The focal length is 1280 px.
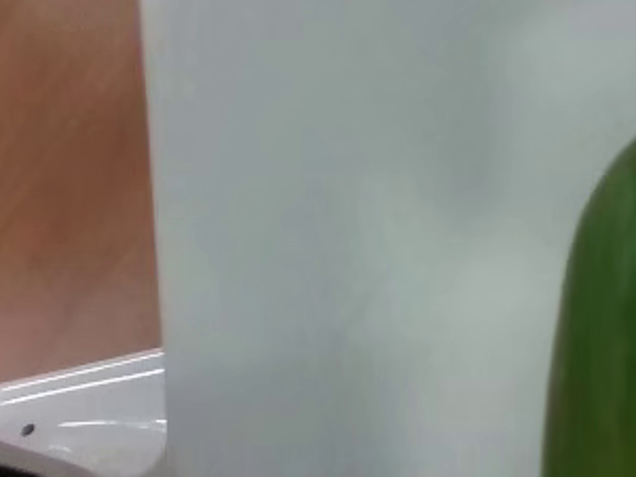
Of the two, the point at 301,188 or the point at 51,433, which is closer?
the point at 301,188

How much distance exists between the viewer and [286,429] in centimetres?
28.8

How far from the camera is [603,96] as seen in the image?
26.7cm

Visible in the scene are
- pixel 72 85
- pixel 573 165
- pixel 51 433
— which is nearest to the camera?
pixel 573 165

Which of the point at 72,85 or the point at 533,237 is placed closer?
the point at 533,237

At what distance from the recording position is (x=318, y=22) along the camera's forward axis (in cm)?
29.9

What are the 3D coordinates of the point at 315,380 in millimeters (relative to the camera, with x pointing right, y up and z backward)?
(-1, -32, -288)

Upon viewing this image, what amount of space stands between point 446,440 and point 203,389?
60 millimetres

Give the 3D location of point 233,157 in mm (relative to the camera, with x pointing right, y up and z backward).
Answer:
(-20, 19, -306)

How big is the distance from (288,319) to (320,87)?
0.05 meters

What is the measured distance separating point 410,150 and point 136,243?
38.71 inches

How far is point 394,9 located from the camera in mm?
290

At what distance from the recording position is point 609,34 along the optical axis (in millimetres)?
268

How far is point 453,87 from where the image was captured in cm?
28.2

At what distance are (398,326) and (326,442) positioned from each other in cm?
3.0

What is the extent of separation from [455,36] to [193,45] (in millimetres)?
67

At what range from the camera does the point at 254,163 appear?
0.30 meters

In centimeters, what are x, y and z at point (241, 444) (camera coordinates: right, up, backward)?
(-1.7, -4.7, -29.1)

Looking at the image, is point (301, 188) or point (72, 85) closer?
point (301, 188)

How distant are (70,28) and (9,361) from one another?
0.34m

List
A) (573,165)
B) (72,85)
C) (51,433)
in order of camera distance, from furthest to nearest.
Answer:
(72,85) > (51,433) > (573,165)

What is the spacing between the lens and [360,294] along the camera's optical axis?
288 mm

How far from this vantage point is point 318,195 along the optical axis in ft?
0.97
